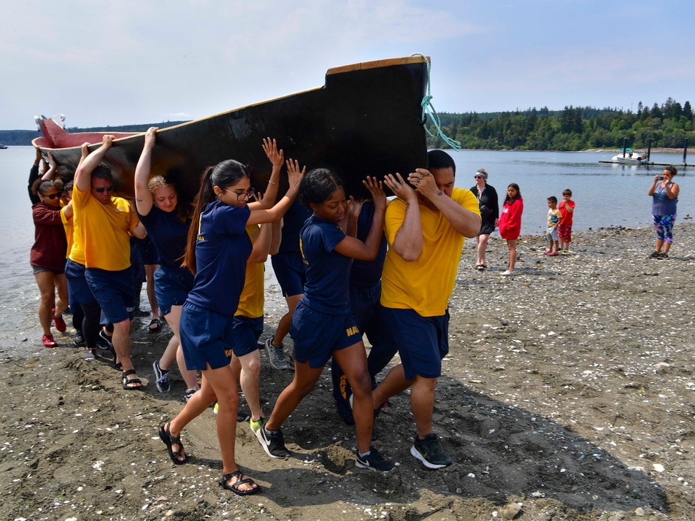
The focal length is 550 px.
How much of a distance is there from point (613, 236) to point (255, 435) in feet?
56.4

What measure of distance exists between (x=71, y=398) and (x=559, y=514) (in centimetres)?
445

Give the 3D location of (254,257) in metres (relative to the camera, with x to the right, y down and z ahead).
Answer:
(-0.71, -0.02, 4.17)

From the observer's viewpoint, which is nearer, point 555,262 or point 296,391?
point 296,391

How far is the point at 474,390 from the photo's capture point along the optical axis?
5.26 m

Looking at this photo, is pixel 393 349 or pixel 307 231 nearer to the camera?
pixel 307 231

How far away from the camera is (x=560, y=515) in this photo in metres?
3.37

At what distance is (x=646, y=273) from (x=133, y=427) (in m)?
9.44

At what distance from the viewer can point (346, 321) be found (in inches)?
148

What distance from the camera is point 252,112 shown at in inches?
174

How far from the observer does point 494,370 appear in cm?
575

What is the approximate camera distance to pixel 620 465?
3889 mm

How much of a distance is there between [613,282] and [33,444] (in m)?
9.04

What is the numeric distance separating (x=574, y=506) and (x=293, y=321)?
2140 mm

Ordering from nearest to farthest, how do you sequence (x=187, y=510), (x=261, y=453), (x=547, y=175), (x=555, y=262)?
(x=187, y=510) < (x=261, y=453) < (x=555, y=262) < (x=547, y=175)

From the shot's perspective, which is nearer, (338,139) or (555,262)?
(338,139)

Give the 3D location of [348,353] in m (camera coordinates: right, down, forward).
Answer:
(0.01, 0.63, 3.73)

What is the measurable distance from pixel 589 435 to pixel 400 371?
1.63 m

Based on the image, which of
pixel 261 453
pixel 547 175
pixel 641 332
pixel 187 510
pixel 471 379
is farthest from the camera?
pixel 547 175

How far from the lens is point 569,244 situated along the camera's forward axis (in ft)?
52.9

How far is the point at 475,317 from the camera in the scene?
7.72m

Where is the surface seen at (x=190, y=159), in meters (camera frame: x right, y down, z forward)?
(-1.44, -0.93, 5.02)

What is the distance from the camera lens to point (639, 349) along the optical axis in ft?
20.3
